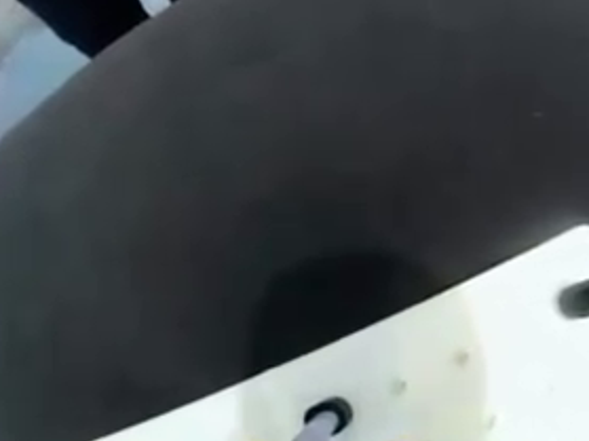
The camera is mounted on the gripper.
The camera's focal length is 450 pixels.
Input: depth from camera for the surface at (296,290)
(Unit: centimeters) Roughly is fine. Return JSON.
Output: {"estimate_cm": 14}
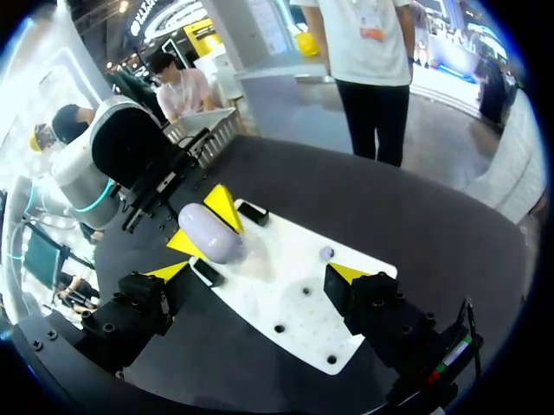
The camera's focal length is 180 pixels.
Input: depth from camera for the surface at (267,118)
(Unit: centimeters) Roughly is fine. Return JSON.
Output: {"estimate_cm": 163}
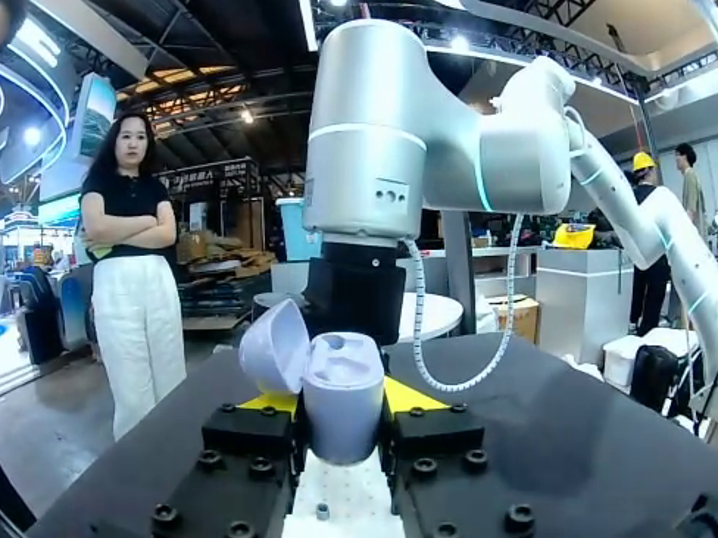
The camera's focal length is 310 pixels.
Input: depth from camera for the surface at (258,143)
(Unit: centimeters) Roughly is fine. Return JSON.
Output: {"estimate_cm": 598}
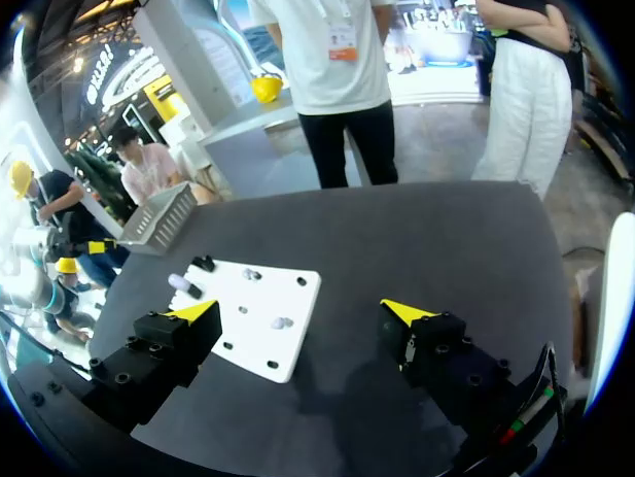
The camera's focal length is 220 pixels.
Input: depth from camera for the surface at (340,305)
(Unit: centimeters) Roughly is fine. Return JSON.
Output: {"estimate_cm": 27}
